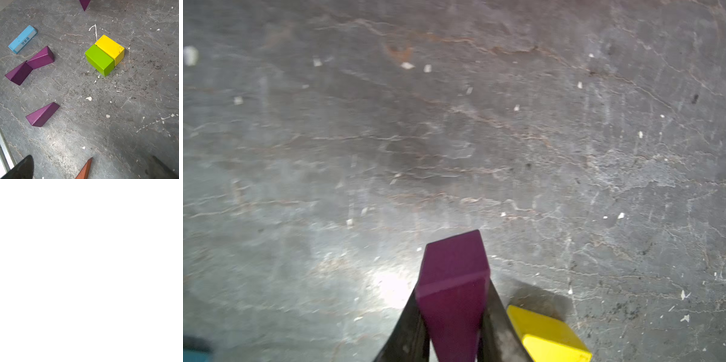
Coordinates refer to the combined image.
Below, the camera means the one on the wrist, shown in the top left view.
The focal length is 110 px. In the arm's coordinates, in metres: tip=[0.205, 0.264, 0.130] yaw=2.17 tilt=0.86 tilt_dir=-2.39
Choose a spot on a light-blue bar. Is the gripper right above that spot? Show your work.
Light-blue bar: pixel (23, 39)
Going straight down, the gripper lands at: (105, 152)
Error right in the image ≈ -0.218 m
Error up in the image ≈ 0.265 m
Image right, in the arm's axes = (cos(yaw), sin(yaw)) = (cos(2.17), sin(2.17)) = (-0.564, 0.826)
Image up, in the arm's axes = (-sin(yaw), cos(yaw)) = (-0.826, -0.564)
Move = error right · image right + error up · image up = -0.218 · (-0.564, 0.826) + 0.265 · (-0.826, -0.564) = (-0.096, -0.330) m
Target = tip + move = (0.205, 0.264) + (-0.096, -0.330) = (0.109, -0.066) m
Length of the move = √((-0.096)² + (-0.330)²) = 0.344 m
Lined up (within 0.02 m)? 0.344 ≥ 0.02, so no
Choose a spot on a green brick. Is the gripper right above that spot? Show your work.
Green brick: pixel (99, 59)
Going straight down, the gripper lands at: (105, 152)
Error right in the image ≈ -0.004 m
Error up in the image ≈ 0.163 m
Image right, in the arm's axes = (cos(yaw), sin(yaw)) = (cos(2.17), sin(2.17)) = (-0.564, 0.826)
Image up, in the arm's axes = (-sin(yaw), cos(yaw)) = (-0.826, -0.564)
Move = error right · image right + error up · image up = -0.004 · (-0.564, 0.826) + 0.163 · (-0.826, -0.564) = (-0.132, -0.095) m
Target = tip + move = (0.205, 0.264) + (-0.132, -0.095) = (0.073, 0.169) m
Length of the move = √((-0.132)² + (-0.095)²) = 0.163 m
Lined up (within 0.02 m)? 0.163 ≥ 0.02, so no
